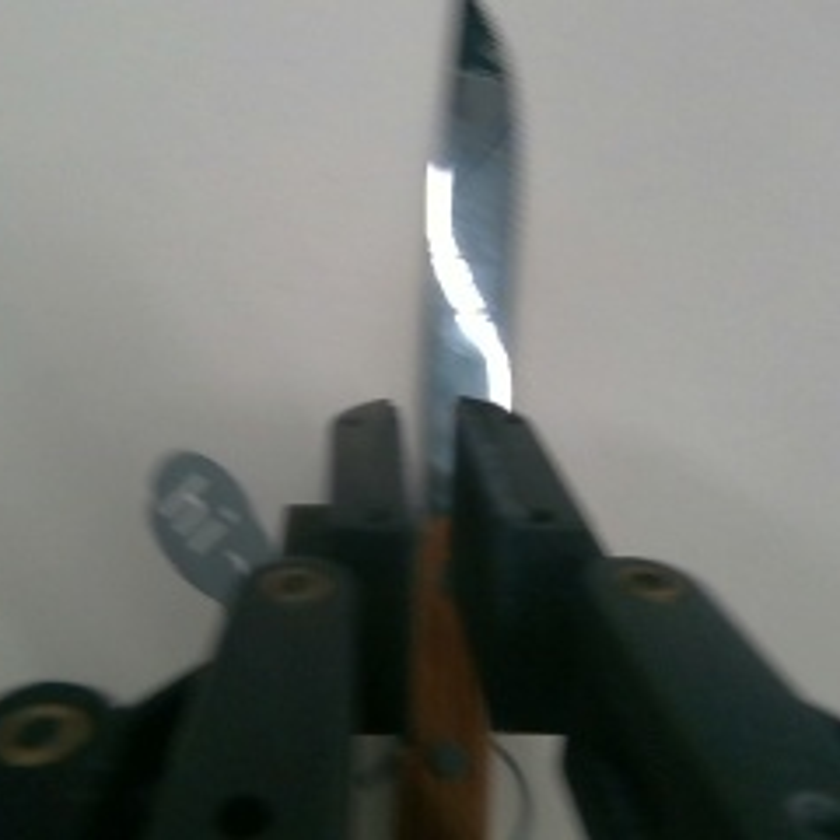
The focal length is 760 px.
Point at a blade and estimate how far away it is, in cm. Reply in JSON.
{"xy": [470, 173], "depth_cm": 14.7}
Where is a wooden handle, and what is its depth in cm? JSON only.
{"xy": [442, 771], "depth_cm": 9.6}
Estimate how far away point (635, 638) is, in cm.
6.4
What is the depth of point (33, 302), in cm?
15.3
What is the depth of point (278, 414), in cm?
14.3
